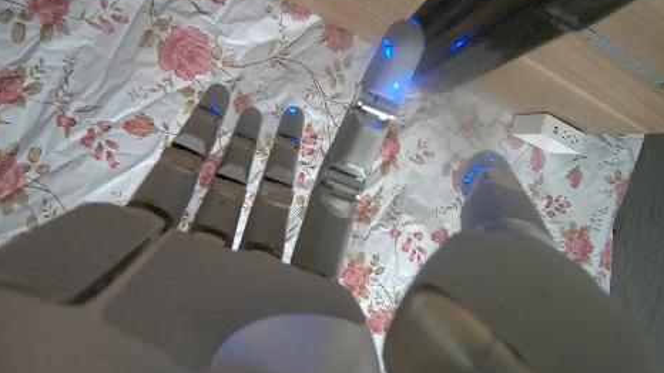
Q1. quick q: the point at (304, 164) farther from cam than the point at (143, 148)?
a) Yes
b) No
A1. a)

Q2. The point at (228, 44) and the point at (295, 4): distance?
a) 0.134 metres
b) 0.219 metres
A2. a)

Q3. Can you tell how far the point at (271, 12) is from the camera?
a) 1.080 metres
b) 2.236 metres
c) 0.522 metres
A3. c)

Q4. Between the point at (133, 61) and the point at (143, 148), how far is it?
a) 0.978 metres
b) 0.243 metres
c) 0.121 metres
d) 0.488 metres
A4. c)

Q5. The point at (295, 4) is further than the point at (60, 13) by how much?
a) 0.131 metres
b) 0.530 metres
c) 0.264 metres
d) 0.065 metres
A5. a)

